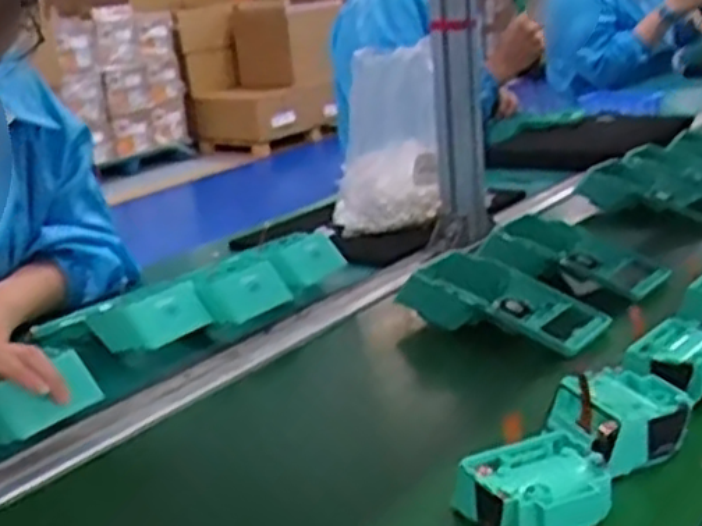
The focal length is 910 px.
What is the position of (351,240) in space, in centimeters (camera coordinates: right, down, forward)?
(0.1, -3.0, 117.0)

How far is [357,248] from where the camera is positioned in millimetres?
1169

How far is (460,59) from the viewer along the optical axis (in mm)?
1076

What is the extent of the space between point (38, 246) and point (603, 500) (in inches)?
27.20

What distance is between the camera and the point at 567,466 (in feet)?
1.727

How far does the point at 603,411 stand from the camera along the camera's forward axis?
23.17 inches

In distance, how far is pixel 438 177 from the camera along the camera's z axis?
1142 mm

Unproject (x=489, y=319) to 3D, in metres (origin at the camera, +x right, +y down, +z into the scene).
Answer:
(0.125, 0.051, 0.819)

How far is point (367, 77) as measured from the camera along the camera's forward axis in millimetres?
1108

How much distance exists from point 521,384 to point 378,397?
137 millimetres

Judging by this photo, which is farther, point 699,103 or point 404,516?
point 699,103

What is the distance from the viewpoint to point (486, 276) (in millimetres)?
900

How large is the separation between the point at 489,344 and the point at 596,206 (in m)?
0.463

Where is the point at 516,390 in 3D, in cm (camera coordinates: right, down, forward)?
(14.9, 11.5, 81.8)

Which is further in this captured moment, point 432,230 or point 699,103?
point 699,103

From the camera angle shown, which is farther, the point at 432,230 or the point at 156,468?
the point at 432,230

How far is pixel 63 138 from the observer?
1026mm

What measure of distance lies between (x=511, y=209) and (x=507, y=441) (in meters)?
0.738

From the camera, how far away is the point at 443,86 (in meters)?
1.097

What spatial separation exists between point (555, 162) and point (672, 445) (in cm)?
117.4

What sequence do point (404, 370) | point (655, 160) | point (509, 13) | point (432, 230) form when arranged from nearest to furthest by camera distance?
1. point (404, 370)
2. point (432, 230)
3. point (655, 160)
4. point (509, 13)

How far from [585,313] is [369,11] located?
1098mm

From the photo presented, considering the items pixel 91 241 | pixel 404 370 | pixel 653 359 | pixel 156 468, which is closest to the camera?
pixel 653 359
